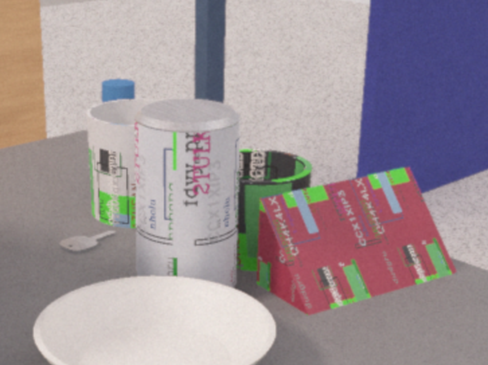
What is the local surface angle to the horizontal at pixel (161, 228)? 90°
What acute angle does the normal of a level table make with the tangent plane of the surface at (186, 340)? 90°
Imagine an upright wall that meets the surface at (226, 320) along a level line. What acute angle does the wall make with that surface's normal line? 42°
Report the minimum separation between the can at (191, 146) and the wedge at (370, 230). 1.5cm
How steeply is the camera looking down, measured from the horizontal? 19°
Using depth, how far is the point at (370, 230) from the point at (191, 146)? 15.5cm
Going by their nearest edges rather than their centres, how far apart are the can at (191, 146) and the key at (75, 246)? 6.0cm
